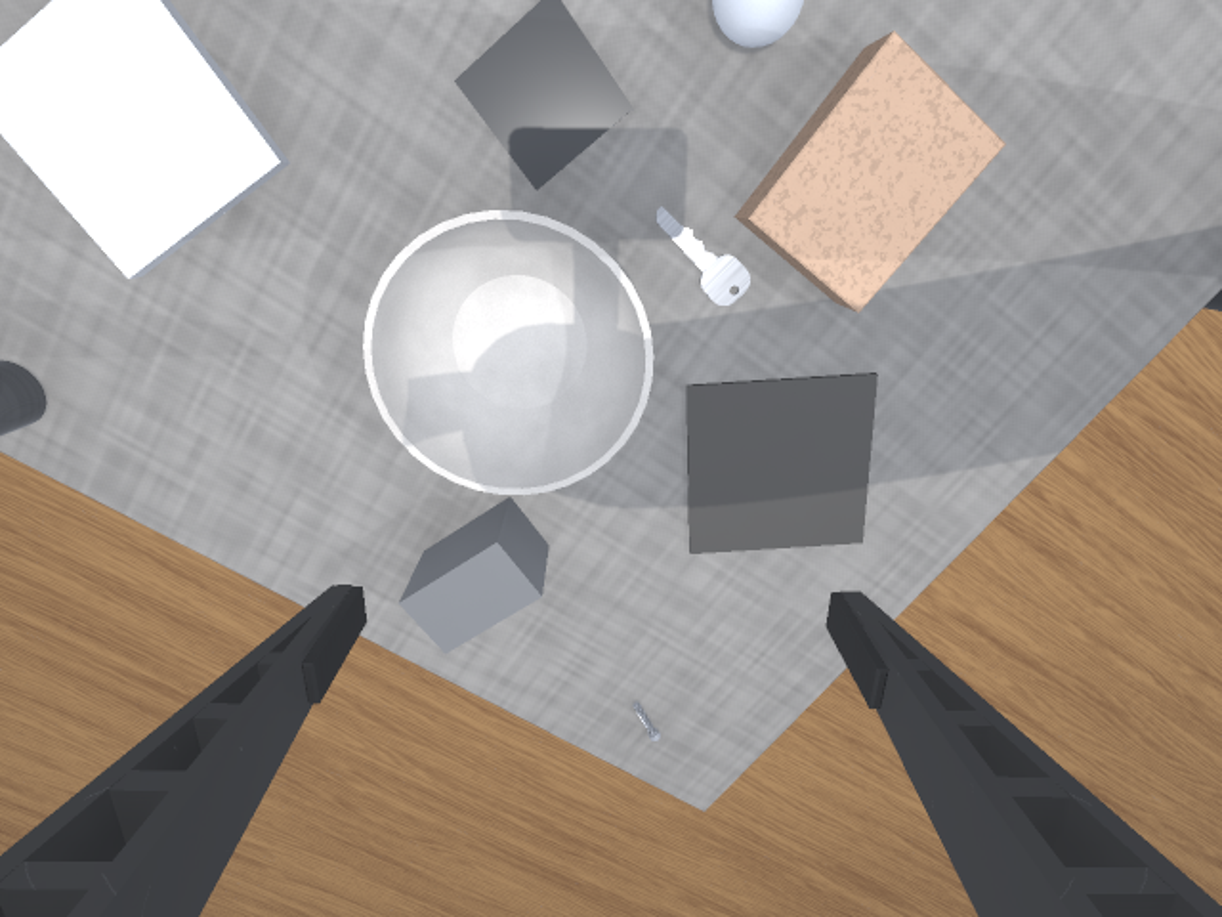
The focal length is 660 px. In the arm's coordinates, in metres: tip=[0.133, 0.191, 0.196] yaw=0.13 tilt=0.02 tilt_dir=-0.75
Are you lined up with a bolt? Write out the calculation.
Bolt: pixel (648, 725)
Going straight down, the gripper lands at: (596, 365)
Offset right in the picture ≈ 0.031 m
Offset up in the picture ≈ -0.202 m
Picture right, in the arm's axes = (cos(yaw), sin(yaw)) = (cos(0.13), sin(0.13)) = (0.992, 0.130)
Picture up, in the arm's axes = (-sin(yaw), cos(yaw)) = (-0.130, 0.992)
Move = offset right × picture right + offset up × picture up = 0.031 × (0.992, 0.130) + (-0.202) × (-0.130, 0.992) = (0.057, -0.196) m
New position = tip + move = (0.133, 0.191) + (0.057, -0.196) = (0.190, -0.005) m
Length of the move = √(0.057² + (-0.196)²) = 0.204 m
Lined up (within 0.02 m)? 0.204 ≥ 0.02, so no
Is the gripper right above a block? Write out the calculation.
Block: pixel (478, 575)
Going straight down, the gripper lands at: (596, 365)
Offset right in the picture ≈ -0.049 m
Offset up in the picture ≈ -0.082 m
Picture right, in the arm's axes = (cos(yaw), sin(yaw)) = (cos(0.13), sin(0.13)) = (0.992, 0.130)
Picture up, in the arm's axes = (-sin(yaw), cos(yaw)) = (-0.130, 0.992)
Move = offset right × picture right + offset up × picture up = -0.049 × (0.992, 0.130) + (-0.082) × (-0.130, 0.992) = (-0.038, -0.088) m
New position = tip + move = (0.133, 0.191) + (-0.038, -0.088) = (0.095, 0.103) m
Length of the move = √((-0.038)² + (-0.088)²) = 0.096 m
Lined up (within 0.02 m)? 0.096 ≥ 0.02, so no
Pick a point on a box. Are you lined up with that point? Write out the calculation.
Box: pixel (869, 172)
Going straight down, the gripper lands at: (596, 365)
Offset right in the picture ≈ 0.099 m
Offset up in the picture ≈ 0.078 m
Picture right, in the arm's axes = (cos(yaw), sin(yaw)) = (cos(0.13), sin(0.13)) = (0.992, 0.130)
Picture up, in the arm's axes = (-sin(yaw), cos(yaw)) = (-0.130, 0.992)
Move = offset right × picture right + offset up × picture up = 0.099 × (0.992, 0.130) + 0.078 × (-0.130, 0.992) = (0.088, 0.090) m
New position = tip + move = (0.133, 0.191) + (0.088, 0.090) = (0.221, 0.281) m
Length of the move = √(0.088² + 0.090²) = 0.126 m
Lined up (within 0.02 m)? 0.126 ≥ 0.02, so no
